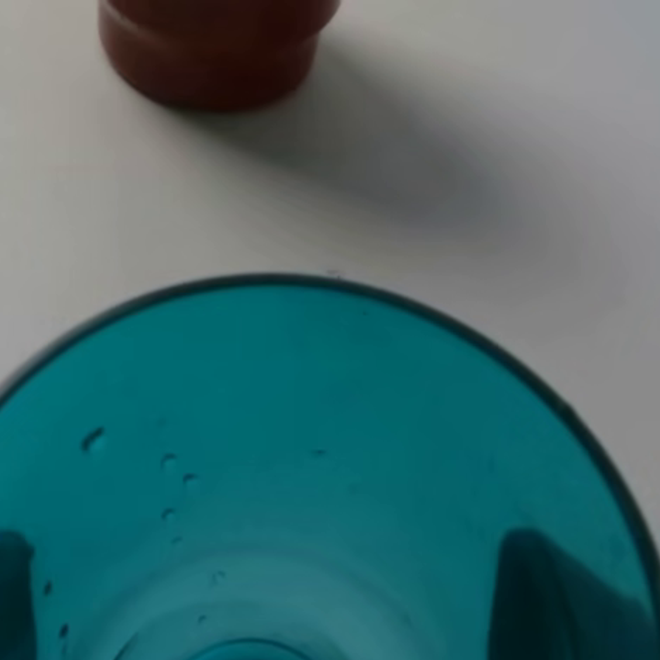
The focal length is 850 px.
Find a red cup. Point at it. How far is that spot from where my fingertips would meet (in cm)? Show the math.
Where the fingertips would meet: at (248, 554), depth ≈ 12.0 cm
Red cup: at (210, 55), depth ≈ 24.1 cm
Forward = object depth - fingertip depth = 24.1 - 12.0 = 12.1 cm
Right of the fingertips ≈ -0.8 cm
Down from the fingertips ≈ -11.0 cm
Total distance = sqrt(forward^2 + right^2 + down^2) = sqrt(12.1^2 + (-0.8)^2 + (-11.0)^2) = 16.4 cm
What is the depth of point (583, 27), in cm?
32.3
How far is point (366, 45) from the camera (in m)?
0.29
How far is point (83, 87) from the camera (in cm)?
25.7
